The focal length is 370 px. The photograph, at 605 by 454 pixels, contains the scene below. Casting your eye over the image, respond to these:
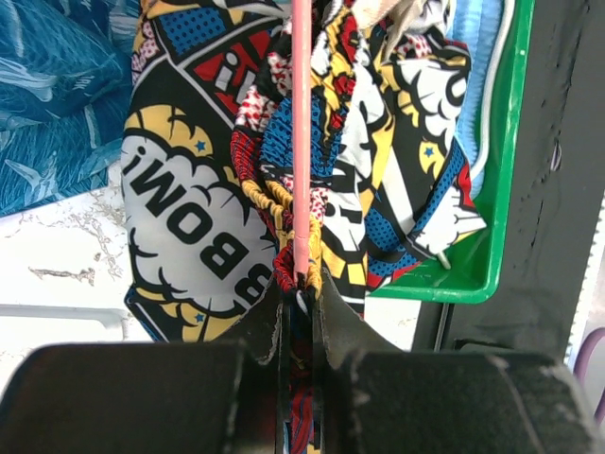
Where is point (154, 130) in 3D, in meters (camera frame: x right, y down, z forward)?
(-0.087, -0.055, 0.208)

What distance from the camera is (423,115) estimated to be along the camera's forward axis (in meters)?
0.217

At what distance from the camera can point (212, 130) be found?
0.207 m

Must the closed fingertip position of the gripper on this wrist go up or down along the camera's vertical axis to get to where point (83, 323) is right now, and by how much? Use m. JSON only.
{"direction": "down", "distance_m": 0.066}

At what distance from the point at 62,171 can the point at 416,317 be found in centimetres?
34.1

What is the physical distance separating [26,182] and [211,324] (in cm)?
22.3

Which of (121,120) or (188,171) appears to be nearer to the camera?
(188,171)

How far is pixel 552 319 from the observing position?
347mm

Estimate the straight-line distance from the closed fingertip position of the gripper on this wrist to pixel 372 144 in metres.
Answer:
0.086

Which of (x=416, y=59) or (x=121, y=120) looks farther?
(x=121, y=120)

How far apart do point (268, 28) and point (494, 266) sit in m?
0.229

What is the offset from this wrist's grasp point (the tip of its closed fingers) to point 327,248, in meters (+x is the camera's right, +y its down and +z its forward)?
(0.010, -0.010, 0.011)

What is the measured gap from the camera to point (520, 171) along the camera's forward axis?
33.1 cm

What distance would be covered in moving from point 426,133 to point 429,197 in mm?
39

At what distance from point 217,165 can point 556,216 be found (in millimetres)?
306

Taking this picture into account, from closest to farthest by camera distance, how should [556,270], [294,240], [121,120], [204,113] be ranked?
[294,240] → [204,113] → [121,120] → [556,270]

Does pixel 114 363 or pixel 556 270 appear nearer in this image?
pixel 114 363

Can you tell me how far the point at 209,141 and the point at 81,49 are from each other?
0.078 m

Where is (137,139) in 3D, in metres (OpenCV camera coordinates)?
(-0.098, -0.051, 0.211)

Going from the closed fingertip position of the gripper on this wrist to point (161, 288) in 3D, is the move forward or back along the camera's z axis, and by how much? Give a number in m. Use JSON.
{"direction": "forward", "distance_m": 0.069}

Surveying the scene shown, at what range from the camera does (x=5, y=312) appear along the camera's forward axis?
1.105 ft

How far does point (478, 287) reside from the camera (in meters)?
0.286

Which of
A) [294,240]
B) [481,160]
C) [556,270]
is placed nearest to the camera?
[294,240]

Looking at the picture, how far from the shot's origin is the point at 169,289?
8.60 inches

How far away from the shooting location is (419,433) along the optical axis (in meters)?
0.030

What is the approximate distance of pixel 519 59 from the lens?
0.263 metres

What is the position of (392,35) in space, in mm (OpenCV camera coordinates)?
(47, -106, 202)
